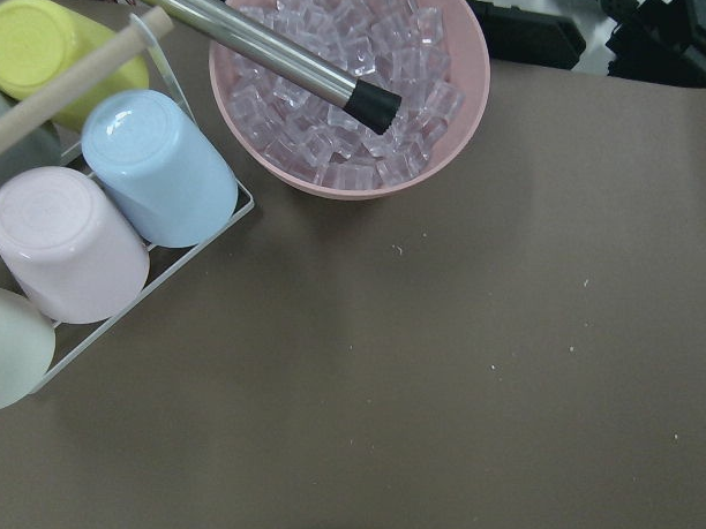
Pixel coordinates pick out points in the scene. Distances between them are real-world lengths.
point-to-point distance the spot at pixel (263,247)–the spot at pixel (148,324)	10.9 centimetres.
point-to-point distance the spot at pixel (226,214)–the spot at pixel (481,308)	22.7 centimetres.
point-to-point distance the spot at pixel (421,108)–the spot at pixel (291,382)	24.2 centimetres.
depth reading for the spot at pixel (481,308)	45.3 centimetres.
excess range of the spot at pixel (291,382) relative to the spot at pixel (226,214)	7.5 centimetres.
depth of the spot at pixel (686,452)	44.8 centimetres.
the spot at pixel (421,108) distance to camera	42.8 centimetres.
